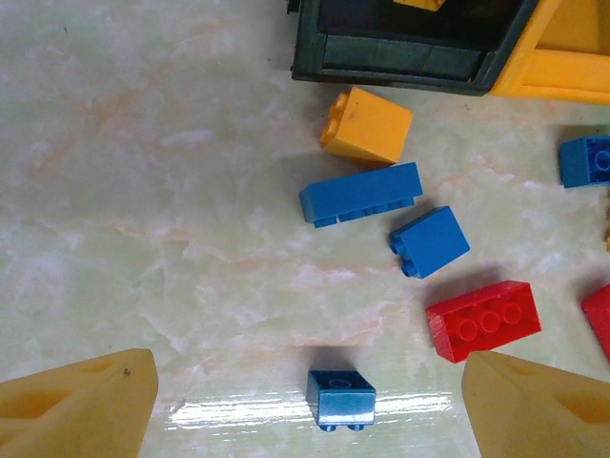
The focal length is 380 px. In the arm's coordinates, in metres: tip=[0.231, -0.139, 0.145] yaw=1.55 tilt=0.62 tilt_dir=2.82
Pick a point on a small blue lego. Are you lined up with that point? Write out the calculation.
Small blue lego: at (341, 397)
Spot straight below the gripper: (263, 295)
Gap right in the picture ≈ 0.040 m
Gap up in the picture ≈ -0.052 m
Picture right, in the arm's axes = (cos(yaw), sin(yaw)) = (cos(1.55), sin(1.55)) = (0.021, 1.000)
Picture up, in the arm's axes = (-sin(yaw), cos(yaw)) = (-1.000, 0.021)
Move = gap right × picture right + gap up × picture up = 0.040 × (0.021, 1.000) + (-0.052) × (-1.000, 0.021) = (0.053, 0.039) m
New position = tip + move = (0.231, -0.139) + (0.053, 0.039) = (0.284, -0.100) m
Distance to move = √(0.053² + 0.039²) = 0.066 m
Lined up (within 0.02 m)? 0.066 ≥ 0.02, so no
